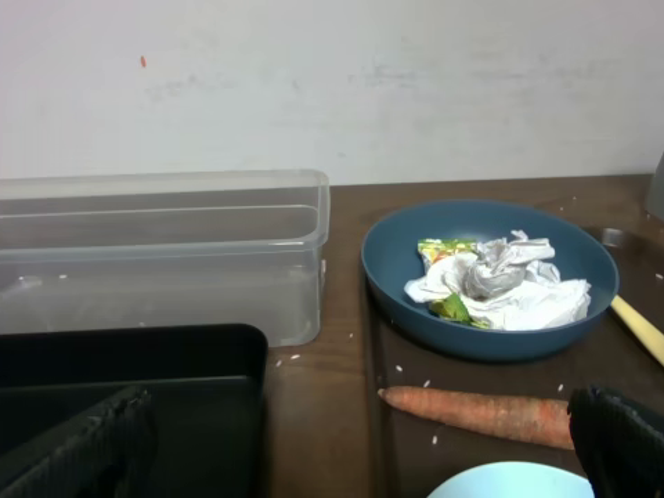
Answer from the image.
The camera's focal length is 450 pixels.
Tell me if point x=511, y=180 is farther away than point x=316, y=240. Yes.
Give the depth of the carrot at x=482, y=412 relative to the camera. Report lengths in cm. A rough figure will do. Just the number. 26
How far is point x=526, y=400 located from point x=533, y=65? Report lengths in cm. A rough figure will do. Just the number. 45
Where along the depth axis is point x=526, y=400, counting from the camera? Report lengths in cm. A rough figure will do. Just the number. 26
Point x=378, y=415 — depth? Report lengths in cm. A rough figure will do. Just the number. 28
Depth of point x=551, y=90 from the viewer? Report lengths in cm. A rough figure will do. Just the number. 56
